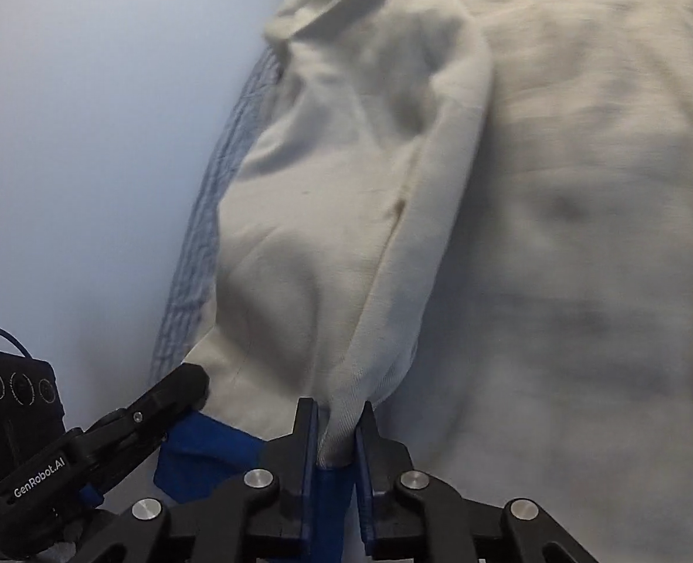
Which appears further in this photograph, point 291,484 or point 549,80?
point 549,80

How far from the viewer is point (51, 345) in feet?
1.35

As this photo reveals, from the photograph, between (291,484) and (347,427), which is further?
(347,427)

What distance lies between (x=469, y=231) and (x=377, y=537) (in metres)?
0.11

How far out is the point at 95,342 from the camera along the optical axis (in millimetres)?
462

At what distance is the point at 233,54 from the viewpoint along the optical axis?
1.848 feet

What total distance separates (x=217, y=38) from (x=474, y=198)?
2.128 feet

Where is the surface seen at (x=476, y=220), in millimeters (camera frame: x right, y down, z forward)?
(52, -25, 138)

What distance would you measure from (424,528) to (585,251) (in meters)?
0.10

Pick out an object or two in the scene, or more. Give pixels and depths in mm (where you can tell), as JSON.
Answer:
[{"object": "sleeve", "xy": [349, 200]}, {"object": "jacket", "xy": [618, 258], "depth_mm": 94}, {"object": "cuff", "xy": [319, 518]}]

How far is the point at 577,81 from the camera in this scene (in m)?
0.12

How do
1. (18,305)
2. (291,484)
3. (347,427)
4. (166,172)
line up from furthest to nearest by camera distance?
1. (166,172)
2. (18,305)
3. (347,427)
4. (291,484)

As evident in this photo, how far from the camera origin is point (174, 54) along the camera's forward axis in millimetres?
493

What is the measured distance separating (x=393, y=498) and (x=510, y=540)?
0.095 feet

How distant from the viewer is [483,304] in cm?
12.7

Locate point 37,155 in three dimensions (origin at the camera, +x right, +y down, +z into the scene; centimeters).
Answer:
(-45.6, -20.5, 37.2)

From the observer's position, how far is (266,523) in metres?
0.06

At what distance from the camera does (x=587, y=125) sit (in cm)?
11.0
